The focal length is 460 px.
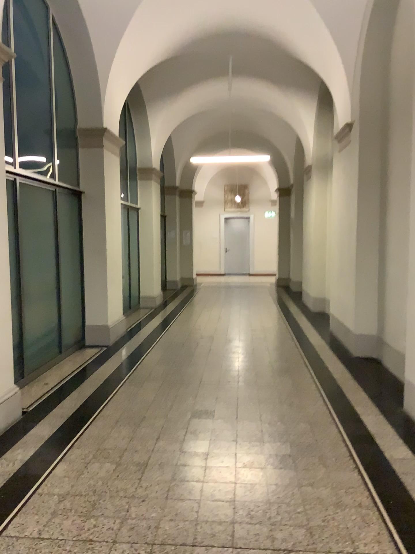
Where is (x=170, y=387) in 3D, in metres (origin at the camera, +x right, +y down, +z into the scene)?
(-0.36, 1.18, 4.65)

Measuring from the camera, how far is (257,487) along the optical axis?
2.80 metres

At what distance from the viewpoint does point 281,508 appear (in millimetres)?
2588

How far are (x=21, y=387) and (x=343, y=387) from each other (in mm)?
3029

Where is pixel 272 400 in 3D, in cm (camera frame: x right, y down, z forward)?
(61, 119, 425)

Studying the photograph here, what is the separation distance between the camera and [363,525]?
7.97 ft

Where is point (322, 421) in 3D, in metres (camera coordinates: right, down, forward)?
(0.94, 1.23, 3.73)

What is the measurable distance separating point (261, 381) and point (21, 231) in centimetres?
291

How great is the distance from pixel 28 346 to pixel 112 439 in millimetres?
1799

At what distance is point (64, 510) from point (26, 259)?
2.84 m

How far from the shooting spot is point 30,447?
332 cm

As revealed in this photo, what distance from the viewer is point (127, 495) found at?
2725 mm

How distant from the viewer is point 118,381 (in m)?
4.87

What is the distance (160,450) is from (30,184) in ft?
10.3

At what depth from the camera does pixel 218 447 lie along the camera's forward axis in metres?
3.31

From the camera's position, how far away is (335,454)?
319 cm

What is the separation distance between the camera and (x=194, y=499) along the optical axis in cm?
268
